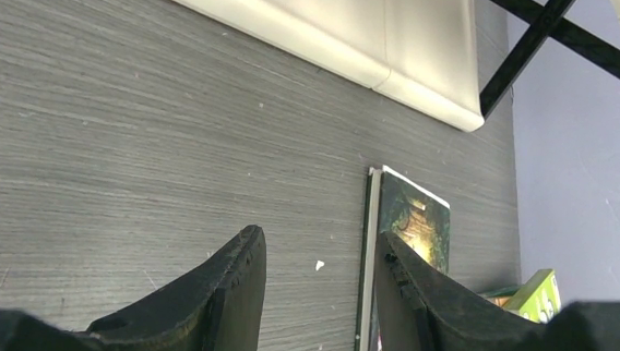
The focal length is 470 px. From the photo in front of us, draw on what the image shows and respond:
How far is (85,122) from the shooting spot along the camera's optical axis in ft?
0.799

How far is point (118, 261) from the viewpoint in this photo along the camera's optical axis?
24.8 cm

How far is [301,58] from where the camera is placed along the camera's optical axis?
38.1 centimetres

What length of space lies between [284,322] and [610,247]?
58.3cm

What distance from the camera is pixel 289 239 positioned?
0.347m

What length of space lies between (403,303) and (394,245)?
0.114 ft

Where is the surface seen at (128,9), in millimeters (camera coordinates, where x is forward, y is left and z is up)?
(269, 102, 93)

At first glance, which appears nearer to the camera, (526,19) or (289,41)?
(289,41)

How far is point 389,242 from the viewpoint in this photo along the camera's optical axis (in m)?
0.127

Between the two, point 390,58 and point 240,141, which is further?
point 390,58

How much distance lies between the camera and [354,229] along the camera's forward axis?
0.409 metres

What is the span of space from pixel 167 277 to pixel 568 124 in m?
0.704

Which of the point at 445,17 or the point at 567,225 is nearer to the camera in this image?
the point at 445,17

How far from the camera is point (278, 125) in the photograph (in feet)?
1.154

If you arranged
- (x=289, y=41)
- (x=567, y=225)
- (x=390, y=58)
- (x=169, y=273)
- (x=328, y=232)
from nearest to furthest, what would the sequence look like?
(x=169, y=273) < (x=289, y=41) < (x=328, y=232) < (x=390, y=58) < (x=567, y=225)

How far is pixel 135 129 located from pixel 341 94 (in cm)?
20.2

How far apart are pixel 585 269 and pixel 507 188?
6.66 inches

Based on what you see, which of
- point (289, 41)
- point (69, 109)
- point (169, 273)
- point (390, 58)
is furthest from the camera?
point (390, 58)

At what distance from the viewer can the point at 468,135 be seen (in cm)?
63.4

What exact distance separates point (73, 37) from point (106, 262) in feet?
0.379

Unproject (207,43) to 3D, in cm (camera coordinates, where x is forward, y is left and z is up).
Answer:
(31.0, 6.6, 8.6)

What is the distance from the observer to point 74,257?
0.759 feet

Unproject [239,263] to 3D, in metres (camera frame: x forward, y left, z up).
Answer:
(0.110, 0.016, -0.021)
